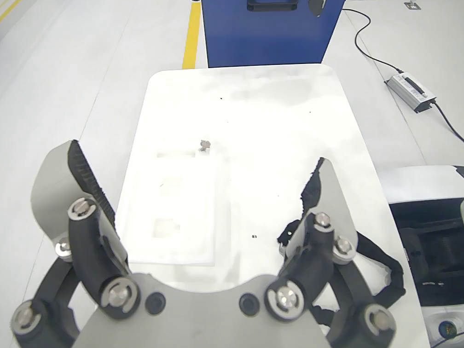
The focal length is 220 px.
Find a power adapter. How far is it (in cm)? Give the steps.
Pixel: (404, 84)
Edge pixels: (394, 75), (429, 108)
Size in pixels = sqrt((429 - 394)^2 + (108 - 75)^2) = 48 px
True size ≈ 28.6 cm
Distance from the camera = focal length * true size / size in pixels = 220 * 28.6 / 48 = 131.1 cm
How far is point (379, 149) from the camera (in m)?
1.169
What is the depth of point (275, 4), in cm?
60.0
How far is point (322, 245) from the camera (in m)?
0.074
